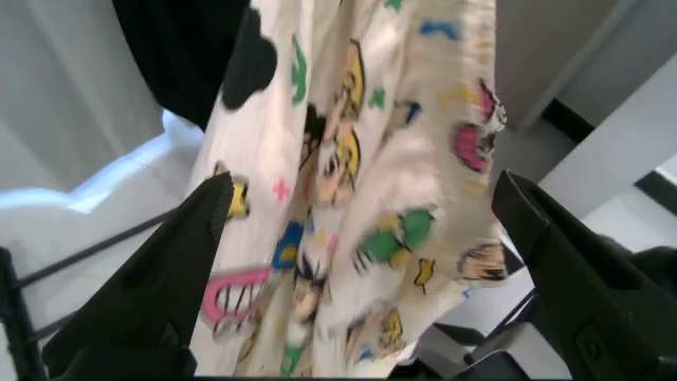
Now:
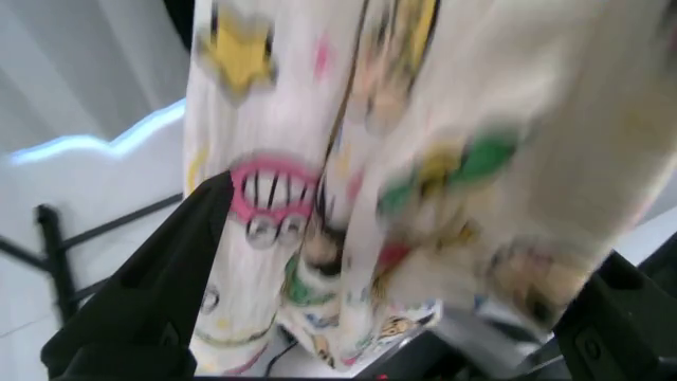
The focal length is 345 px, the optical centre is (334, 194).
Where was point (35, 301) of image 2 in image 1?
out of view
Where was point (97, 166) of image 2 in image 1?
[54, 200]
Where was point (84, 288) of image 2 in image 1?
[42, 327]
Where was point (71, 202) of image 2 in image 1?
[24, 241]
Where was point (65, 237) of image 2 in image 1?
[19, 276]
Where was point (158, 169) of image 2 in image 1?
[119, 201]
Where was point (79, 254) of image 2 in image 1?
[36, 293]
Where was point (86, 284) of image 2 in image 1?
[45, 323]
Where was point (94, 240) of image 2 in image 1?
[53, 277]
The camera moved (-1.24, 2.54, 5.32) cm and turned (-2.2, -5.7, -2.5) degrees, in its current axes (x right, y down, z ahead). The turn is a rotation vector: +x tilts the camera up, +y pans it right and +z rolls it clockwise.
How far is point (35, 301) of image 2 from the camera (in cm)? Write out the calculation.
Same point in image 1: out of view, so can't triangulate
Estimated depth ≈ 73.1 cm
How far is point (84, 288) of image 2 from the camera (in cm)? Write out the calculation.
Same point in image 1: (42, 327)
Lens distortion: small
Without the rotation = (42, 327) rotated by (2.2, 5.7, 2.5) degrees = (95, 292)
Parallax in x = 95 - 84 = 11 px
Pixels from centre = 95 - 334 = -239 px
Depth = (focal length * move right - pixels from centre * move ahead) / parallax = (345 * (-1.24) - (-239) * 5.32) / 11 = (-427.8 - (-1271.48)) / 11 = 843.68 / 11 = 76.7 cm
